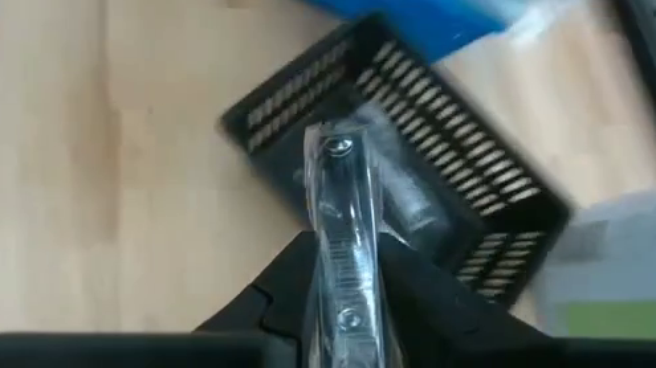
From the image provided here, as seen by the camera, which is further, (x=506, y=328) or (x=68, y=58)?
(x=68, y=58)

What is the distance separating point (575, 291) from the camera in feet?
0.783

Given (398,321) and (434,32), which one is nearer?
(398,321)

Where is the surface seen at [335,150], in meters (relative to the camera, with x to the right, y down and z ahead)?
(0.002, -0.008, 0.099)

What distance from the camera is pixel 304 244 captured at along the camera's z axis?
96 millimetres

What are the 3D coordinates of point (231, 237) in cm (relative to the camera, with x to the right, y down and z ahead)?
(-5.2, 2.8, 22.9)

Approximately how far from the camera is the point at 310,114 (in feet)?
0.839

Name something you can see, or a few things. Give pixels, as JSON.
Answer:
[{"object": "slim clear-wrapped toiletry", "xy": [338, 185]}]

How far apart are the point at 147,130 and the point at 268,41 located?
0.304 feet

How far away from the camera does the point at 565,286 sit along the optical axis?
245 millimetres

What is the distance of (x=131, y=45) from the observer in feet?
0.791

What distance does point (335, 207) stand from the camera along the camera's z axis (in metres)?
0.095

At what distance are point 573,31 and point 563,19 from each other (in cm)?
1.2

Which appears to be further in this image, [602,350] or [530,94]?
[530,94]

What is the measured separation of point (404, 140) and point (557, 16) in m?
0.104

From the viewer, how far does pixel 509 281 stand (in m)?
0.216

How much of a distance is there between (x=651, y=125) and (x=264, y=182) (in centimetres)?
30.6

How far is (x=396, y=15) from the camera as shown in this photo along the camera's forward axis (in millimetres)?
261
